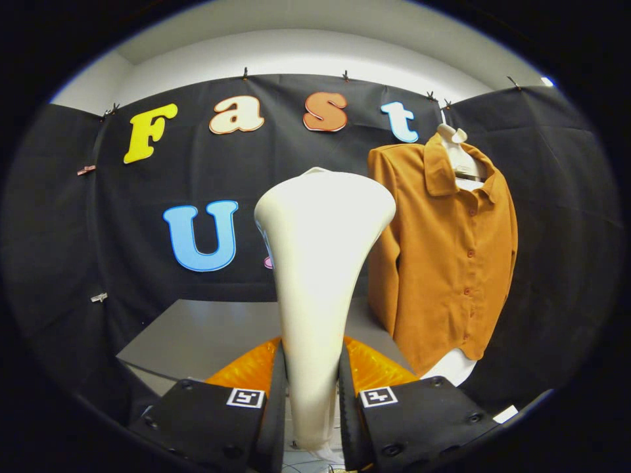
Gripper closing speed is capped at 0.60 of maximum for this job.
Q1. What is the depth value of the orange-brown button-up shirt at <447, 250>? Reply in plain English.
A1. About 38.0 centimetres from the camera.

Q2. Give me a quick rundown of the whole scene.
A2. A gripper is holding a cream-white handheld object upright in front of a grey table. Behind it is a black cloth backdrop with big colourful letters on it, and an orange-brown button-up shirt hangs on the right.

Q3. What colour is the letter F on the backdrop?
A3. The letter F is yellow.

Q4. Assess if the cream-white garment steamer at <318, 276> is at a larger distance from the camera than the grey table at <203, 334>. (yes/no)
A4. No

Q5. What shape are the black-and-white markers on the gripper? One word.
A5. Square

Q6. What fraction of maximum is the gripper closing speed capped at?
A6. It's capped at 0.60 of maximum.

